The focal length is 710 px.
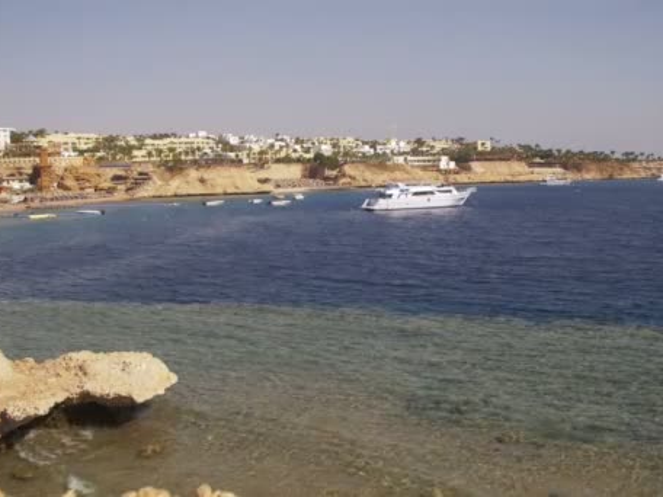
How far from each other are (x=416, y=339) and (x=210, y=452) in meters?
10.4

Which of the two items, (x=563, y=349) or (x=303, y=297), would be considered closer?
(x=563, y=349)

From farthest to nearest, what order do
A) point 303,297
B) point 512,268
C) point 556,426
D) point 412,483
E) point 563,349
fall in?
point 512,268 > point 303,297 > point 563,349 > point 556,426 > point 412,483

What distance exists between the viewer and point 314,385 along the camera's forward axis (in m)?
18.6

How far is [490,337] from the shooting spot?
2331 cm

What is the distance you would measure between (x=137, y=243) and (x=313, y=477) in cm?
4888

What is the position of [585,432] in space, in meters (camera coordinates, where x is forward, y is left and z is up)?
(15.01, -5.42, -3.93)

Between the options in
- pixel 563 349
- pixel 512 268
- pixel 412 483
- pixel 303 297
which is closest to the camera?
pixel 412 483

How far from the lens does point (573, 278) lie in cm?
3578

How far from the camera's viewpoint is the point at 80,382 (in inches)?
627

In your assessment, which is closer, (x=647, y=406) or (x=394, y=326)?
(x=647, y=406)

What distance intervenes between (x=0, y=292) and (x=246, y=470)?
25668mm

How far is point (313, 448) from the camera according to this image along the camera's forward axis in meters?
14.6

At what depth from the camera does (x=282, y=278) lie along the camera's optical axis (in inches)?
1510

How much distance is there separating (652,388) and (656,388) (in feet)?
0.36

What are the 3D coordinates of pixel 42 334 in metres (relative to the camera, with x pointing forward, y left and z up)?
(25.19, 10.00, -3.00)

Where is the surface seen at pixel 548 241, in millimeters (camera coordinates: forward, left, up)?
(53867, -16619, 497)

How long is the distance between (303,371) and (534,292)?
616 inches

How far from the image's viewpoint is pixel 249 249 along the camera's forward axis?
5356 cm

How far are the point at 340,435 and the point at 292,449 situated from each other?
1.23 m

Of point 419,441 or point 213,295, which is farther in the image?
point 213,295

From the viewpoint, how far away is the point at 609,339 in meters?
22.8

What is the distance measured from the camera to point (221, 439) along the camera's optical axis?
49.8 ft
